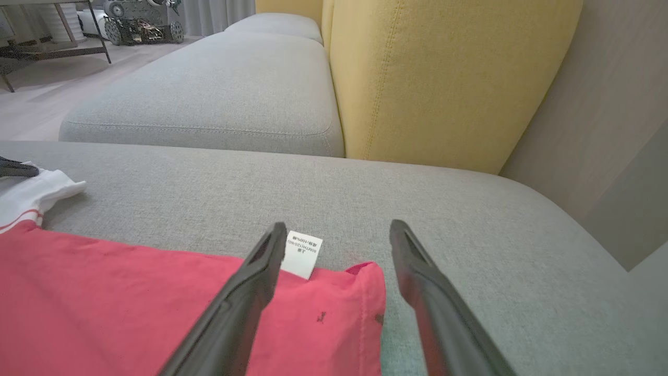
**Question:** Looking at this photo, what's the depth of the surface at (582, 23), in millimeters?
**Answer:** 376 mm.

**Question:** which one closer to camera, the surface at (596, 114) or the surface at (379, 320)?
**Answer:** The surface at (379, 320).

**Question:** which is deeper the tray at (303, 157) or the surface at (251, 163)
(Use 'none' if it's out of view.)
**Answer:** none

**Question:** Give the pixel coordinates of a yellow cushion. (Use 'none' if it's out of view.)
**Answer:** (443, 78)

